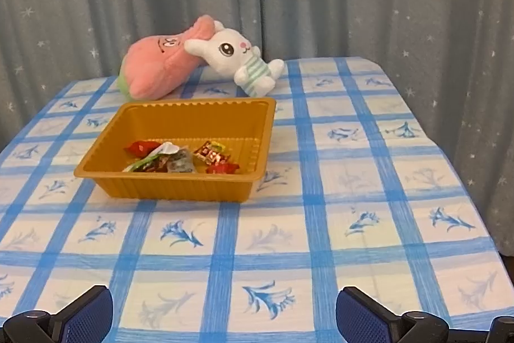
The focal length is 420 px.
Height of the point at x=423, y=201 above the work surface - 0 inches.
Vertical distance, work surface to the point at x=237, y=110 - 2 inches.
